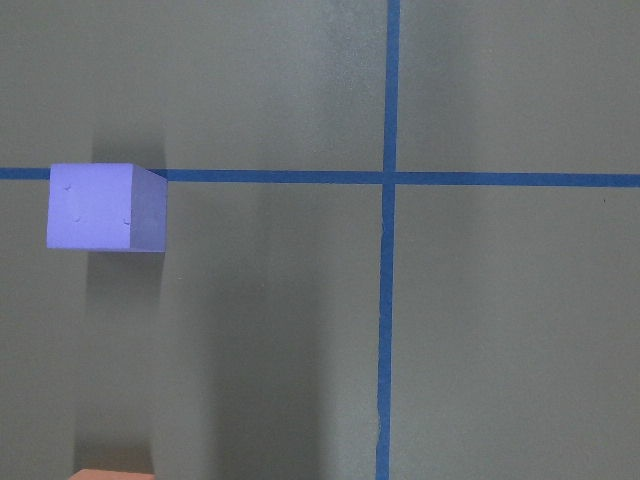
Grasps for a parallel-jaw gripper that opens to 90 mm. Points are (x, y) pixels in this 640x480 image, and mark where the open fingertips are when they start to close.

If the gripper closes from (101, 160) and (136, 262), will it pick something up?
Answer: Yes

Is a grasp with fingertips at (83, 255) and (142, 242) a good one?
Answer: No

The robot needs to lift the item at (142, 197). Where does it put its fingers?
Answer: [[102, 156], [116, 266]]

